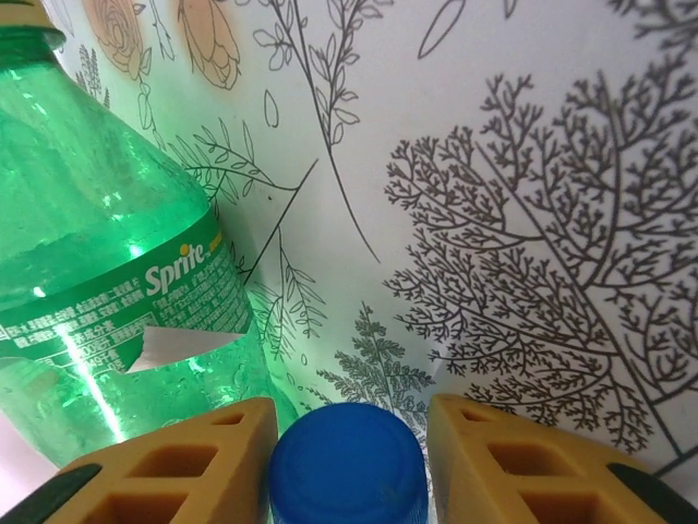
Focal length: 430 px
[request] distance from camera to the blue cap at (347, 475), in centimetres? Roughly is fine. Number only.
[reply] 8
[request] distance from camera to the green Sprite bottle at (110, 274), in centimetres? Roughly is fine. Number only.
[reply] 8
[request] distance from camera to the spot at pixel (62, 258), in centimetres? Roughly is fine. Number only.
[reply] 8
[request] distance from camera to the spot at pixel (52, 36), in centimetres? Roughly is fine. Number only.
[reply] 8
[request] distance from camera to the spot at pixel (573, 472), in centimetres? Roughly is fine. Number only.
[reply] 6
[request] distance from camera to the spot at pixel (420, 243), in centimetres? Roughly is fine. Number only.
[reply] 7
